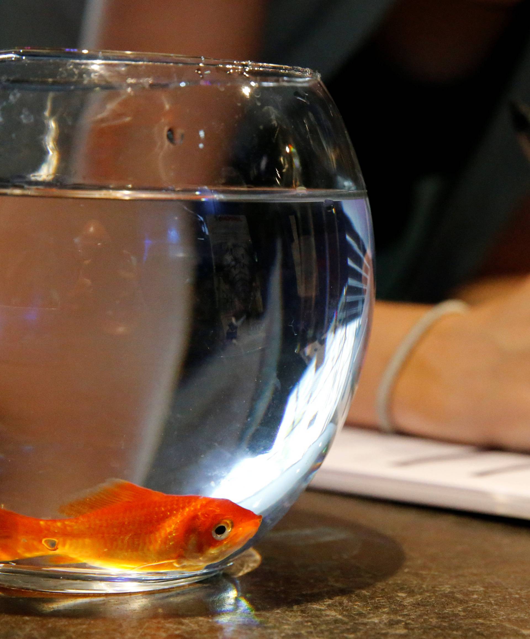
Operator: Can you tell how far the white bracelet near (x=405, y=356) is from the camera?
Robot: 52.7 cm
